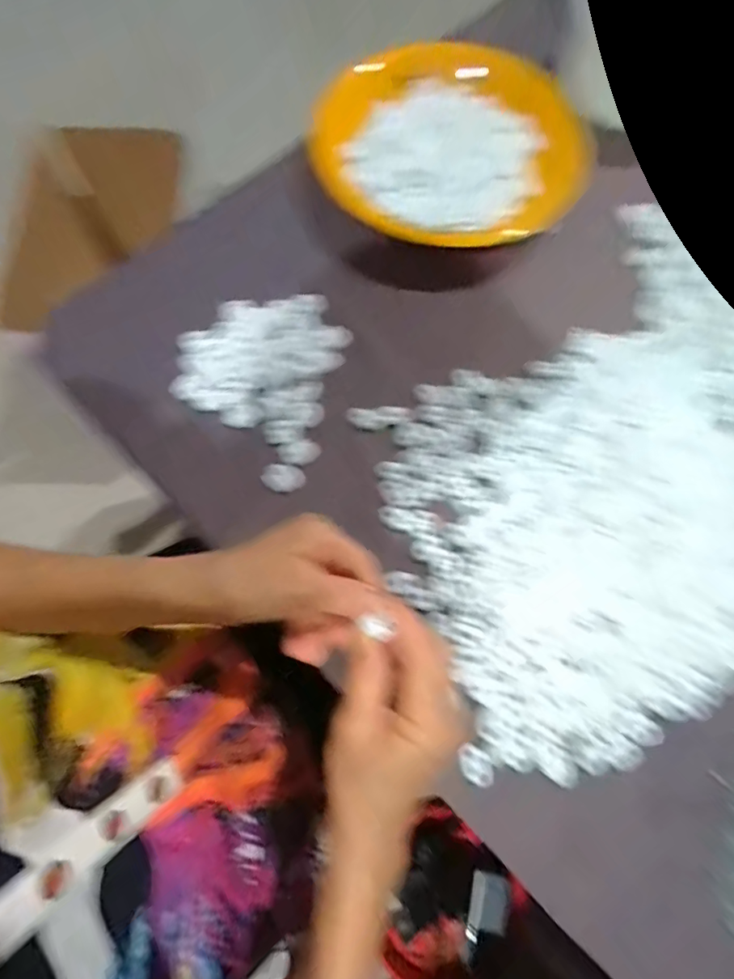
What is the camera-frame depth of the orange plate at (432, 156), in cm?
43.6
